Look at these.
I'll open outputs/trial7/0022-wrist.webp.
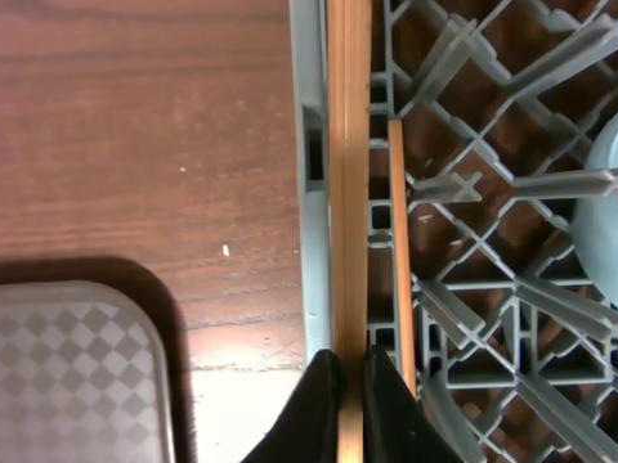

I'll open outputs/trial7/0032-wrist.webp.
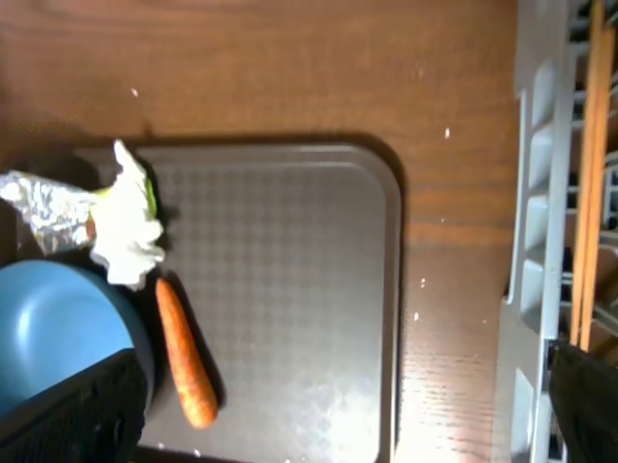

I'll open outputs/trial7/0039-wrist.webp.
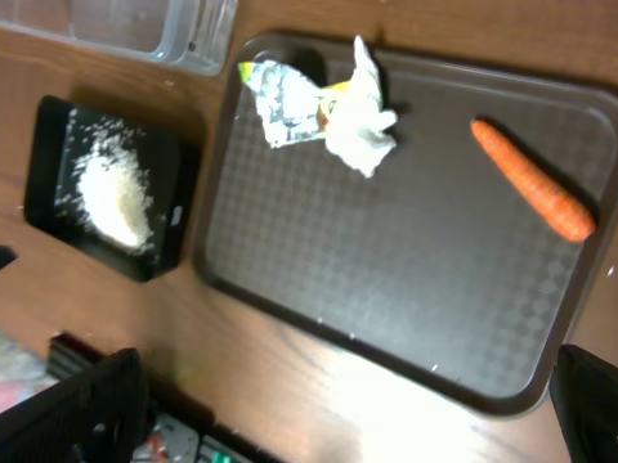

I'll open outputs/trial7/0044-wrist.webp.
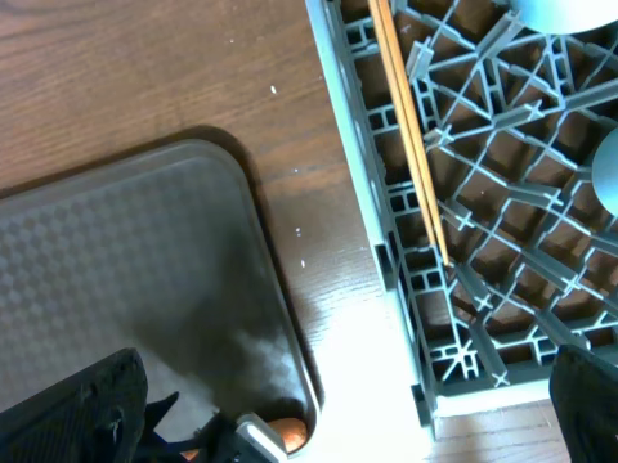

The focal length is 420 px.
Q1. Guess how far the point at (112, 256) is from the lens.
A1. 15.9 inches

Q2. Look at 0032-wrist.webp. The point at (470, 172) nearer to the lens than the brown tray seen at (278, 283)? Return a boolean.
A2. true

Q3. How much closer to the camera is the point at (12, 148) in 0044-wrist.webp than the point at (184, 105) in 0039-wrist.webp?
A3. 5.0 inches

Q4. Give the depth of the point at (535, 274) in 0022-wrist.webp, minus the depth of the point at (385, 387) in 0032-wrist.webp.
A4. -5.0 inches

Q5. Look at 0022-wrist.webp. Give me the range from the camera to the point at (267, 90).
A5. 9.4 inches

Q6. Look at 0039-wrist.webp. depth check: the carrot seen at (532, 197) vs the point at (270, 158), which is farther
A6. the point at (270, 158)

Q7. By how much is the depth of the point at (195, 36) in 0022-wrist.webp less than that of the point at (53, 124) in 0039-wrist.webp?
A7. 14.8 inches

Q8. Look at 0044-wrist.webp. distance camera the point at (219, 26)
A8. 13.8 inches

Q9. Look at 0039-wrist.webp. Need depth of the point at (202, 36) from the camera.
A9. 18.0 inches

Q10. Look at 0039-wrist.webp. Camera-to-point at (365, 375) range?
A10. 17.3 inches

